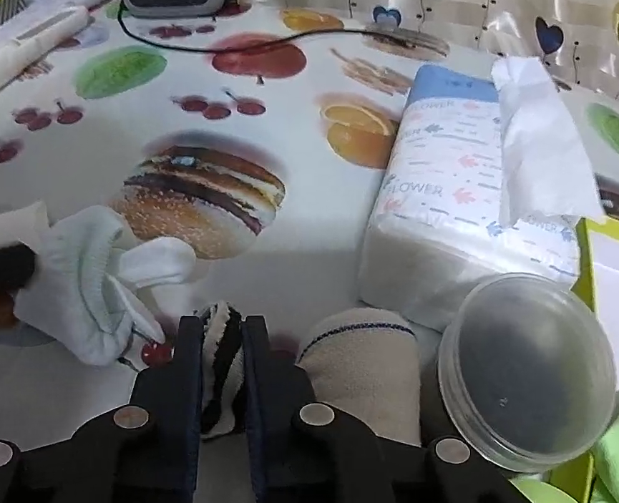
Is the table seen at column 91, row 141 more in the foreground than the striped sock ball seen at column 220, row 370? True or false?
false

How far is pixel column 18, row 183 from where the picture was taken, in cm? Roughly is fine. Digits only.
24

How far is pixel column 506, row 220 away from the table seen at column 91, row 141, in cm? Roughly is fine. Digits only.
26

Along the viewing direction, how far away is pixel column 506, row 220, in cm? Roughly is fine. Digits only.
15

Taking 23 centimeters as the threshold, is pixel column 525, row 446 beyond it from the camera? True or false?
false

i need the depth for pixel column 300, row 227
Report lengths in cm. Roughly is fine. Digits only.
23

